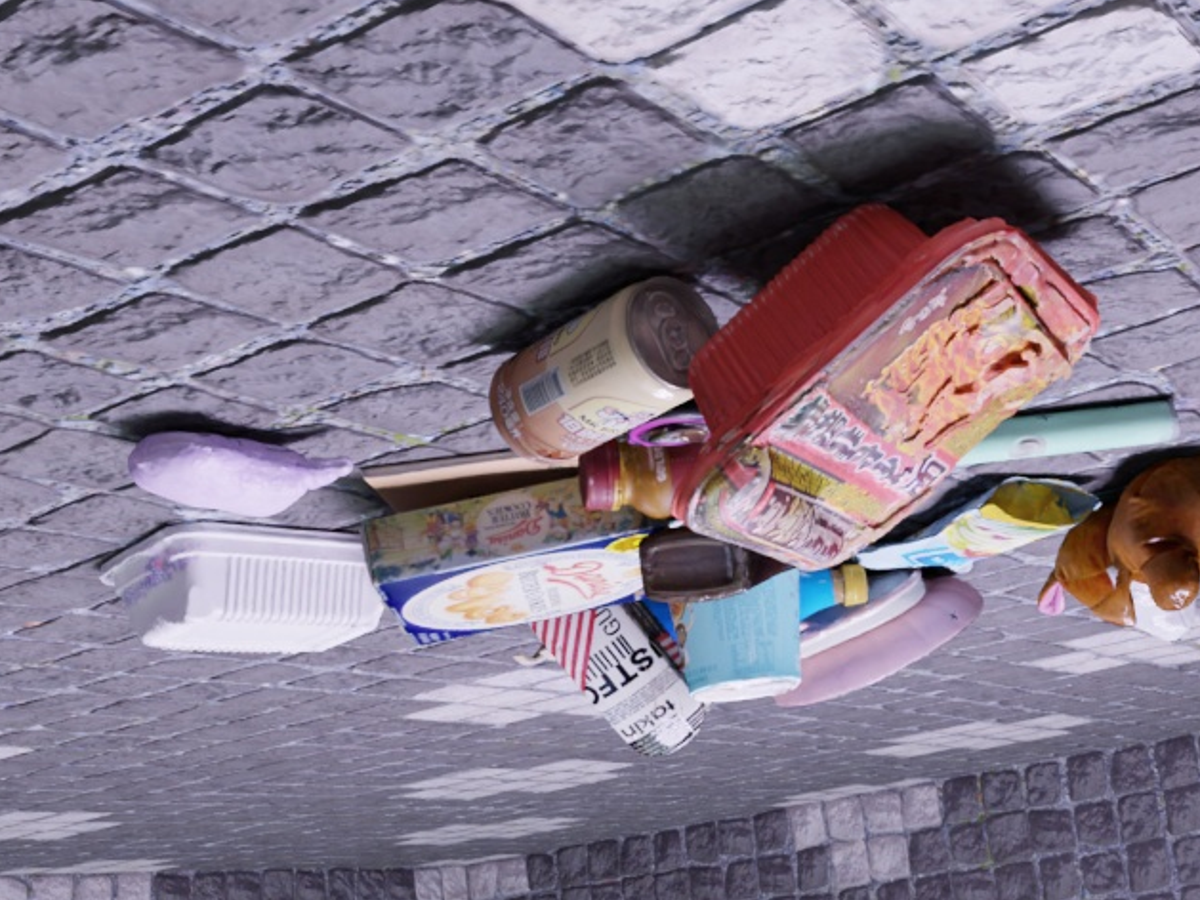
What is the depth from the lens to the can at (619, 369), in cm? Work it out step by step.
Edge pixels: (497, 430), (713, 313)
Physical span parallel to the image plane ≈ 11.5 cm
Span in pixels = √((713 - 497)² + (430 - 313)²) = 246 px
Focal length ≈ 1750 px
Depth = focal length × physical span / span in pixels = 1750 × 11.5 / 246 = 81.8 cm
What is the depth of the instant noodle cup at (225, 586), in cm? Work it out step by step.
Edge pixels: (102, 583), (377, 590)
Physical span parallel to the image plane ≈ 18.2 cm
Span in pixels = √((377 - 102)² + (590 - 583)²) = 275 px
Depth = focal length × physical span / span in pixels = 1750 × 18.2 / 275 = 115.8 cm
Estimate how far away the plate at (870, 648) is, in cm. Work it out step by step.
Edge pixels: (788, 707), (974, 587)
Physical span parallel to the image plane ≈ 18.3 cm
Span in pixels = √((974 - 788)² + (707 - 587)²) = 221 px
Depth = focal length × physical span / span in pixels = 1750 × 18.3 / 221 = 144.9 cm
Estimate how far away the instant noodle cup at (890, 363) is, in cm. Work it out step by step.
Edge pixels: (685, 525), (1022, 231)
Physical span parallel to the image plane ≈ 19.8 cm
Span in pixels = √((1022 - 685)² + (525 - 231)²) = 447 px
Depth = focal length × physical span / span in pixels = 1750 × 19.8 / 447 = 77.5 cm
